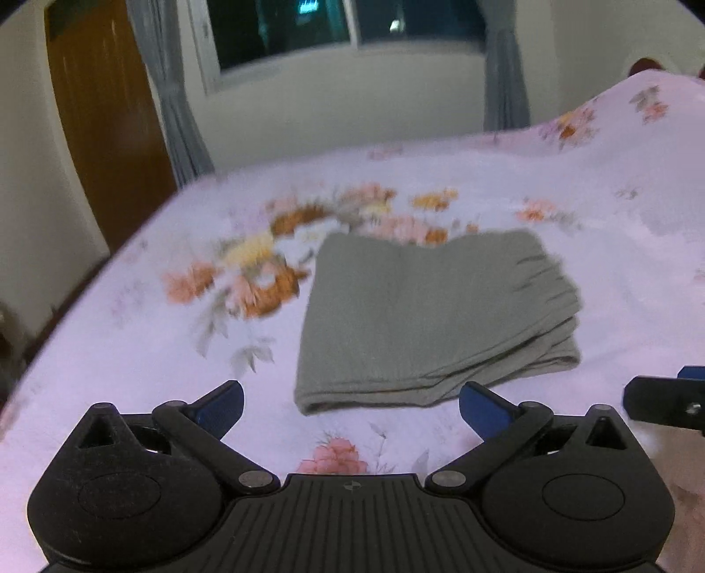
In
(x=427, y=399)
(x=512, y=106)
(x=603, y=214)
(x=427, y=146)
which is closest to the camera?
(x=427, y=399)

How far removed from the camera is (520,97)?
140.7 centimetres

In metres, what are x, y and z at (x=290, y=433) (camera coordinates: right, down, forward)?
(-0.058, 0.117, 0.284)

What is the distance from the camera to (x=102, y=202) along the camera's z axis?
5.830ft

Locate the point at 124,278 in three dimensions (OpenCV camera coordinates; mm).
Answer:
(-499, -60, 590)

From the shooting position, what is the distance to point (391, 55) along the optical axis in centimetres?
141.2

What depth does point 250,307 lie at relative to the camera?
445 mm

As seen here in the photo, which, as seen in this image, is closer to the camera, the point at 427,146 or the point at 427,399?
the point at 427,399

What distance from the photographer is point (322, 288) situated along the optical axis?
1.210 feet

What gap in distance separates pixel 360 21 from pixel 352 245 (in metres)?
1.749

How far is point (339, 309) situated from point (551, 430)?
27.1 centimetres

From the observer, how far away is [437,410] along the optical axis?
0.275 meters

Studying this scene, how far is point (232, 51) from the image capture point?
138.3 centimetres

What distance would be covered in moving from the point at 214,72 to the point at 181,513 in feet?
6.861

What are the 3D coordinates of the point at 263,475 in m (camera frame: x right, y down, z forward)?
(-0.020, 0.037, 0.063)

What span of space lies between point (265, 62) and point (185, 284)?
1595 millimetres

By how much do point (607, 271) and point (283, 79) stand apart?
179.4 cm

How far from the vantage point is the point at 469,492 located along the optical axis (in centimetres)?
5.8

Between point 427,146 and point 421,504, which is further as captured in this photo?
point 427,146

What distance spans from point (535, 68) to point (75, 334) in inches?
92.04

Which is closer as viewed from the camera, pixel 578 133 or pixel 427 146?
pixel 578 133

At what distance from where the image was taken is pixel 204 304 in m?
0.467

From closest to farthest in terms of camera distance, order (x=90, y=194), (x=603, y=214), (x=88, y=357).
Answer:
(x=88, y=357), (x=603, y=214), (x=90, y=194)
